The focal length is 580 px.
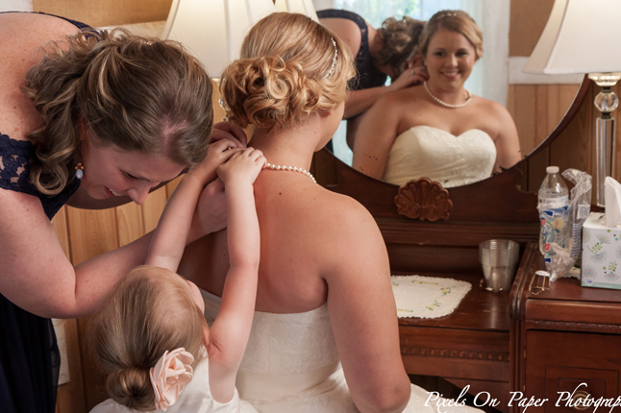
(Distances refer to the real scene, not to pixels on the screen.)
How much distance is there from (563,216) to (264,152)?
0.88 m

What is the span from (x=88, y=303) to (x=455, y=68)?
1.29m

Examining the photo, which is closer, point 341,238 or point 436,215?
point 341,238

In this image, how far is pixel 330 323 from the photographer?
1.04 metres

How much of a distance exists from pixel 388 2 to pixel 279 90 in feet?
3.43

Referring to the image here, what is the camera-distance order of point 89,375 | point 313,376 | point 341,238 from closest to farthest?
1. point 341,238
2. point 313,376
3. point 89,375

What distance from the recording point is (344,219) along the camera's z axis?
93cm

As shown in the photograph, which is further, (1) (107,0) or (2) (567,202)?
(1) (107,0)

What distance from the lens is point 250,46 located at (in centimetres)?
103

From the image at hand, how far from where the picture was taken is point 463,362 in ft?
5.03

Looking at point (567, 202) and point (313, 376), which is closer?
point (313, 376)

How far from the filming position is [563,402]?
1373 millimetres

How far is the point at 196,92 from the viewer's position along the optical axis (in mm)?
837

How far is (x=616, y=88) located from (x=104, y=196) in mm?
1470

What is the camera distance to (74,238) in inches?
66.2

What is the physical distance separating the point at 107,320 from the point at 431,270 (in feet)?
4.52

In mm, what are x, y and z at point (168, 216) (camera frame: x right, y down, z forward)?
(-243, 17, 986)

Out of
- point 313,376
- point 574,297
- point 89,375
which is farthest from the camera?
point 89,375

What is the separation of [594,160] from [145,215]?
1.40 m

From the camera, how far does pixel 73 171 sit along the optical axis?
3.04 ft

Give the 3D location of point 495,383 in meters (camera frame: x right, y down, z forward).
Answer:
(0.49, 0.47, 1.52)

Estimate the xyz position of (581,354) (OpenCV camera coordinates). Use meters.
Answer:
(0.63, 0.35, 1.35)

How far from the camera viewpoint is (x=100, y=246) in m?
1.75
